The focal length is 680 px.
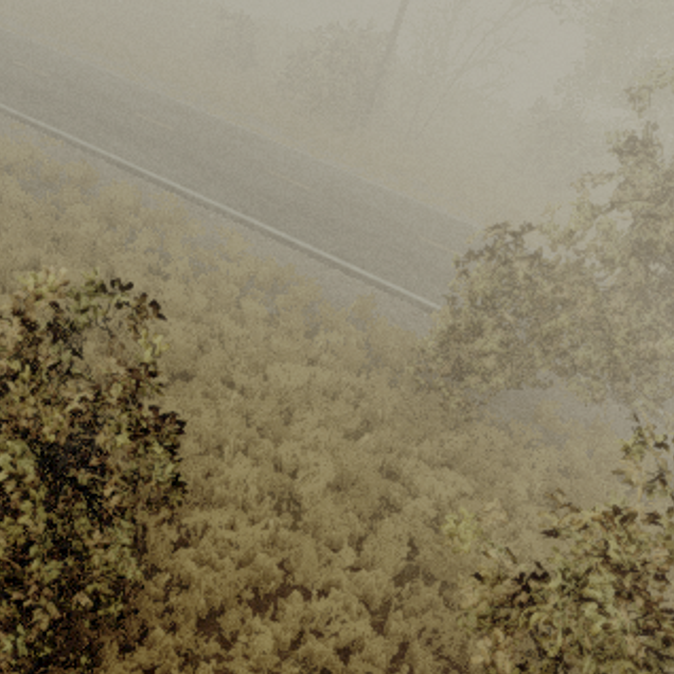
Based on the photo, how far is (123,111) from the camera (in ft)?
71.9

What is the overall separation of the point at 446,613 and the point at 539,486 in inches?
150

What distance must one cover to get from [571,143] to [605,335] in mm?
19890

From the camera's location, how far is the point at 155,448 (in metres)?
4.88

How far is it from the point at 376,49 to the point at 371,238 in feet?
48.3

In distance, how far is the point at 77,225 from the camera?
45.9 feet

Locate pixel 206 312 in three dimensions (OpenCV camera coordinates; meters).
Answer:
(-2.52, -0.43, 12.79)

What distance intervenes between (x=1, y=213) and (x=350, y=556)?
10.1 m

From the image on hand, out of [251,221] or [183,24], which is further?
[183,24]

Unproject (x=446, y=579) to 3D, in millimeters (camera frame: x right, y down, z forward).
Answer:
(1462, 3354, 9220)

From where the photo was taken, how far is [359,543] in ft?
30.8

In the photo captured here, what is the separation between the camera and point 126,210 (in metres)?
15.3

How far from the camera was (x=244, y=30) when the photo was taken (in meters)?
33.4

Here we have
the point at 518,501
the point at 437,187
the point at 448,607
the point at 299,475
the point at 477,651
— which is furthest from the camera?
the point at 437,187

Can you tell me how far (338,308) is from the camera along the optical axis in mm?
15188

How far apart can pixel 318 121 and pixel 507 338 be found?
63.7ft

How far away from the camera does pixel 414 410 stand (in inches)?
475

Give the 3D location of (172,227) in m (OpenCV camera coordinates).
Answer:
(-3.93, -2.51, 16.00)

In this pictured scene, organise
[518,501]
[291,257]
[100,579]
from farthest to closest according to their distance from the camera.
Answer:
1. [291,257]
2. [518,501]
3. [100,579]

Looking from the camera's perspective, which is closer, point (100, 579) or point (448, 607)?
point (100, 579)
